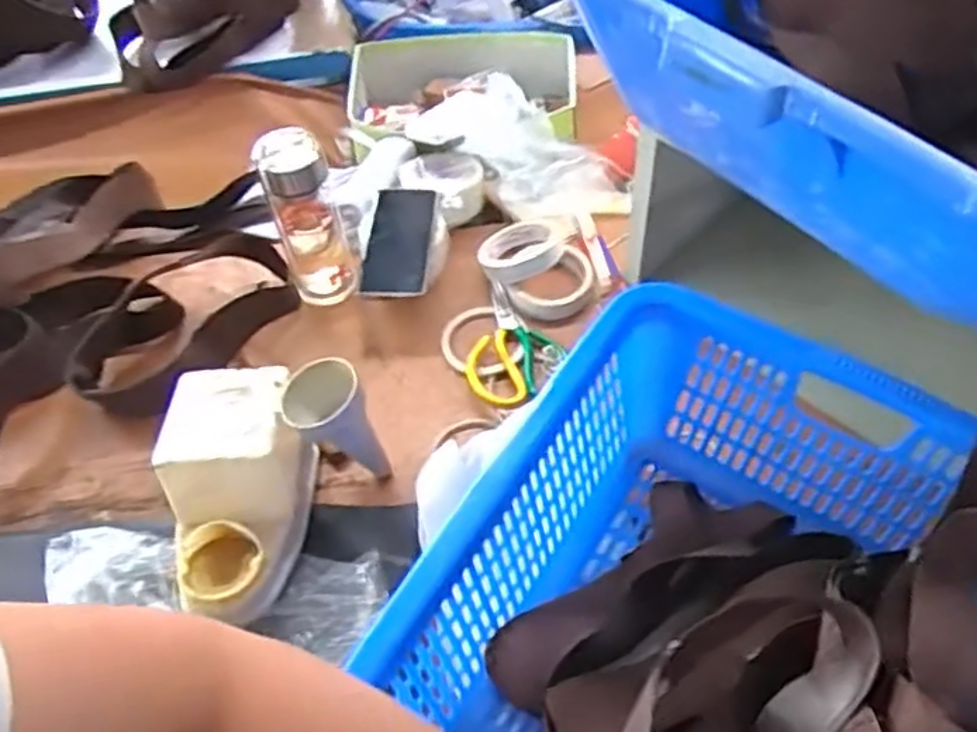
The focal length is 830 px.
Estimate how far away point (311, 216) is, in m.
0.862
